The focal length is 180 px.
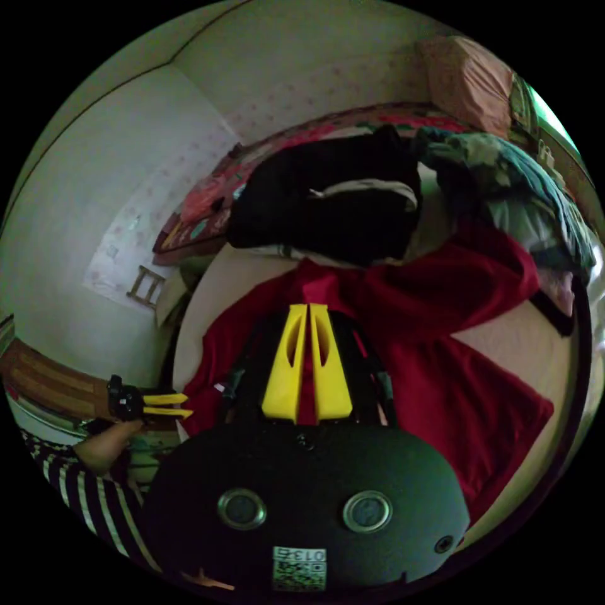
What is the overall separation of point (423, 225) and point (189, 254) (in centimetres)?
145.2

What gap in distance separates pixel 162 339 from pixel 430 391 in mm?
2344

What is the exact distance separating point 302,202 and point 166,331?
216.6cm

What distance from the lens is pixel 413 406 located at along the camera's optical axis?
201 mm

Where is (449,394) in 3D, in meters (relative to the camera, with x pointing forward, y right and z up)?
(0.186, 0.206, -0.124)

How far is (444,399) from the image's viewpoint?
0.187 m

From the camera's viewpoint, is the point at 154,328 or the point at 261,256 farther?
the point at 154,328

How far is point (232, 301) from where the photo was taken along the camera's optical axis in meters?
0.440

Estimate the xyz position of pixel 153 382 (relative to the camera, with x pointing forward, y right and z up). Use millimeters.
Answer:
(1579, -1849, -904)

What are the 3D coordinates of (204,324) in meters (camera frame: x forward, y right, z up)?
(0.464, -0.291, -0.046)

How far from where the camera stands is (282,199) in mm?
298

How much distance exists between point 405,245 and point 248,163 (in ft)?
5.655

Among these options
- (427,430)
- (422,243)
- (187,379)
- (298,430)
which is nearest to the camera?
(298,430)

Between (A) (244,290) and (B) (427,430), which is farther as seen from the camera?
(A) (244,290)

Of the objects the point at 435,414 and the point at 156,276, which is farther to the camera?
the point at 156,276

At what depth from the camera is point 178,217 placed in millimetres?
1418

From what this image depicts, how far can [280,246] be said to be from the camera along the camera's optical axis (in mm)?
378

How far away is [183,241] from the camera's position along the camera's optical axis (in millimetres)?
1091

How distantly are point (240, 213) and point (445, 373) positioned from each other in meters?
0.466

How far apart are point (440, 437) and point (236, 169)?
2118 mm

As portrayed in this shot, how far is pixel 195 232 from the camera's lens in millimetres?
1015

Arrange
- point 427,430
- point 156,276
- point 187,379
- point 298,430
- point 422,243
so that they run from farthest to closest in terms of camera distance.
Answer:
point 156,276 > point 187,379 > point 422,243 > point 427,430 > point 298,430

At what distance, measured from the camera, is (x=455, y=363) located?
0.193 metres
